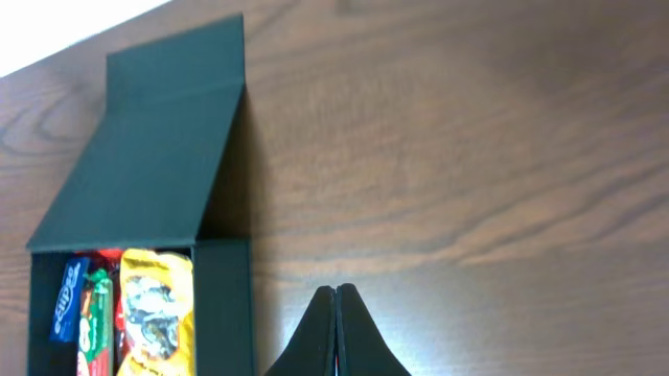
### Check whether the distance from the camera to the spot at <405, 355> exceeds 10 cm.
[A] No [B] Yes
B

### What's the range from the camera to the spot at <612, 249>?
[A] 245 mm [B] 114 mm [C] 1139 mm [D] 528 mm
A

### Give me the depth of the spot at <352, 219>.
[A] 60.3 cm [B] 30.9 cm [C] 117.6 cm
B

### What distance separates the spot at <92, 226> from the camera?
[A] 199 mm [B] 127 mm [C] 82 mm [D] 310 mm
D

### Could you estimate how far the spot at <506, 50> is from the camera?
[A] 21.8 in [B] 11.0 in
B

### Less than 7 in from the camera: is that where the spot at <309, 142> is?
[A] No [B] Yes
A

